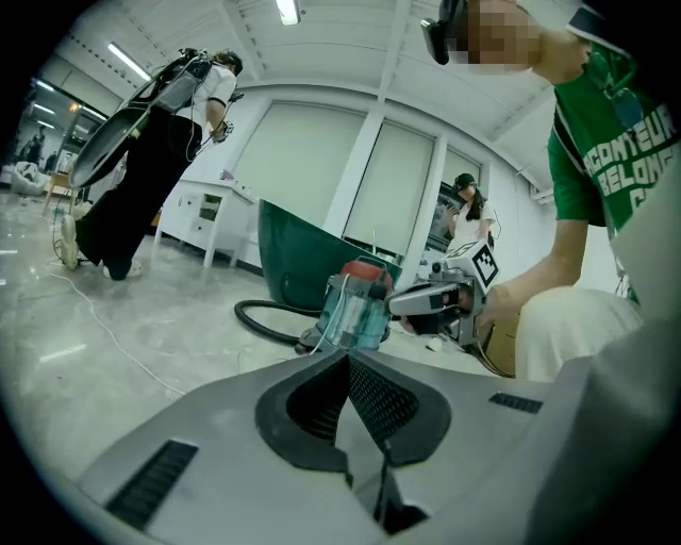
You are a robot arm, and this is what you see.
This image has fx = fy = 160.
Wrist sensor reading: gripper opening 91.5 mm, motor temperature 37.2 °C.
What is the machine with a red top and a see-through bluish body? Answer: It looks like a vacuum cleaner.
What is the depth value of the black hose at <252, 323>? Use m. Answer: 0.62 m
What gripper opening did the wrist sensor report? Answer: The wrist sensor reported a gripper opening of 91.5 mm.
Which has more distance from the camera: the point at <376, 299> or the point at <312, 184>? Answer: the point at <312, 184>
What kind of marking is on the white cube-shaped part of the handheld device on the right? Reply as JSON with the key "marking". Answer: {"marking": "black and white square fiducial marker"}
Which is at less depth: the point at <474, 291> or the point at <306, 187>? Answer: the point at <474, 291>
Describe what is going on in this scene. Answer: Several people are in a bright white room with a shiny floor, seen past the jaws of a gripper. One person in the foreground wears a green shirt and headgear and holds a handheld device, while two others stand further back. A vacuum-like machine and a large dark green tub are in the middle of the room.
